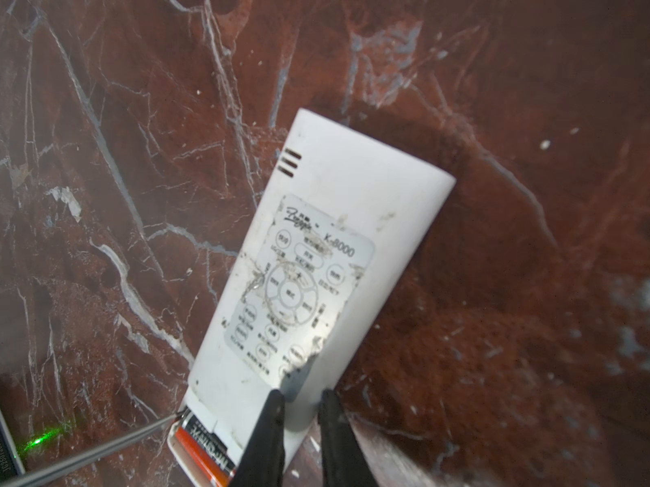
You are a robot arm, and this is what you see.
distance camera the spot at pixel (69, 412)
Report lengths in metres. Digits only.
0.187
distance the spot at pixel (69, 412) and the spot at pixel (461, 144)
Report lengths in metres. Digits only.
0.293
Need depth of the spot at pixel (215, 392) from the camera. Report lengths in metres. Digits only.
0.106
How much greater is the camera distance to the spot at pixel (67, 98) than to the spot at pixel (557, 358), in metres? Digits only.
0.098
